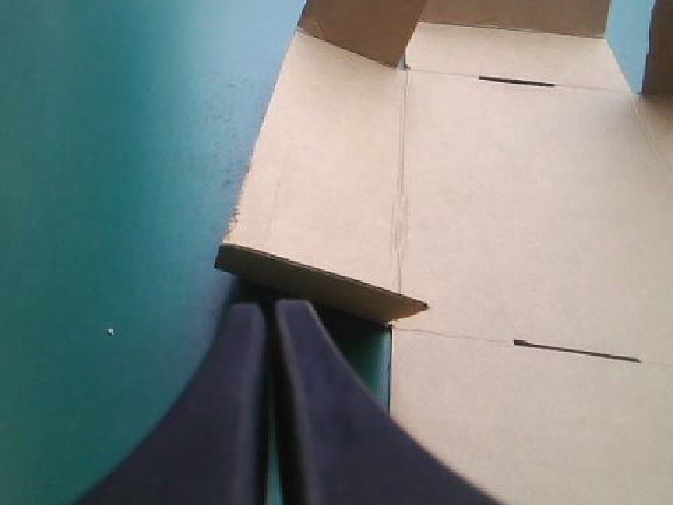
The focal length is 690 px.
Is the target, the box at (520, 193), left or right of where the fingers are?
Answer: right
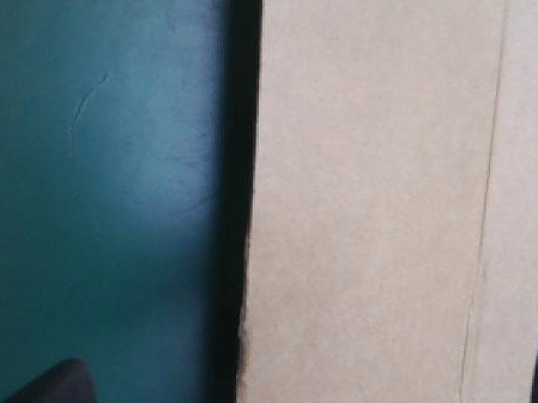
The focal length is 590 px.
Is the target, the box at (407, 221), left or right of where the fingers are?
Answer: right
